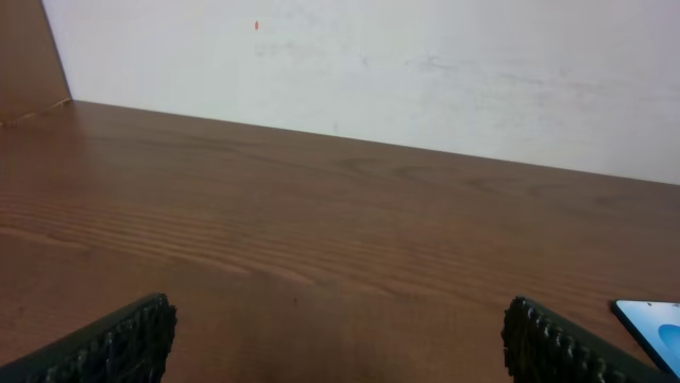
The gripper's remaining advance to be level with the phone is 6.3 inches.
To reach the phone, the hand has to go right.
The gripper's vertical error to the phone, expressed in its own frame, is 6.7 inches down.
